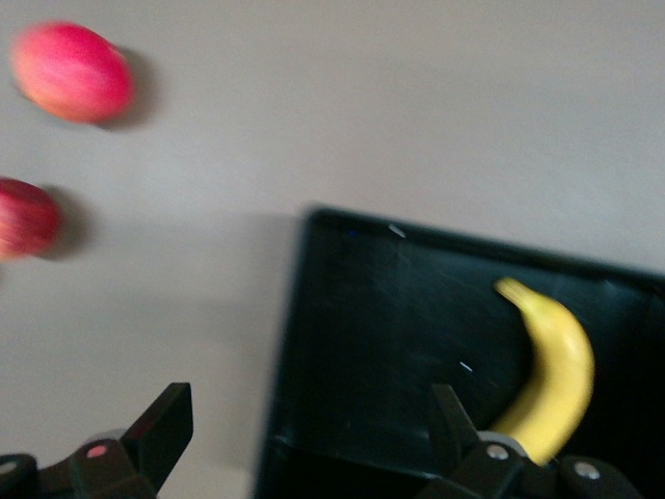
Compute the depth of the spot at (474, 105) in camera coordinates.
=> 13.7 in.
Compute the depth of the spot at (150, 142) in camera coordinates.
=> 14.6 in.
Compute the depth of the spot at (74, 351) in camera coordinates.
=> 15.6 in.
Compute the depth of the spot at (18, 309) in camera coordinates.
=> 15.6 in.
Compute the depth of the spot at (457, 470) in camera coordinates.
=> 3.9 in.
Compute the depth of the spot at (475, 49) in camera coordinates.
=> 13.5 in.
